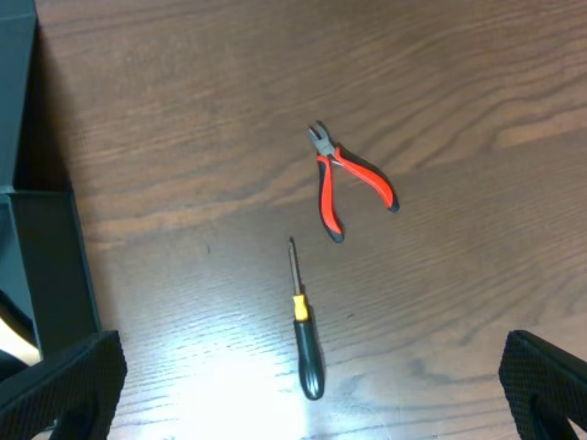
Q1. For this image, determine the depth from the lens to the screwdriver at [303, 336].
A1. The depth is 0.369m.

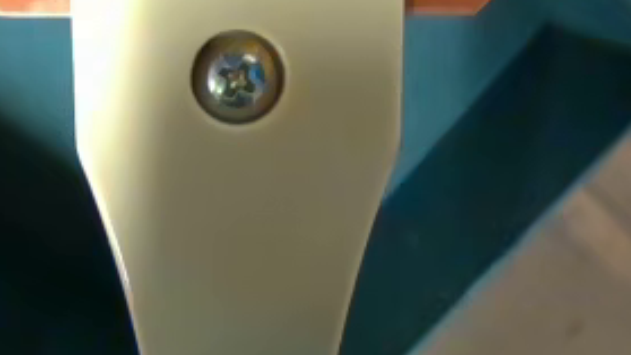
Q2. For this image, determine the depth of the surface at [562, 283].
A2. The depth is 0.303m.

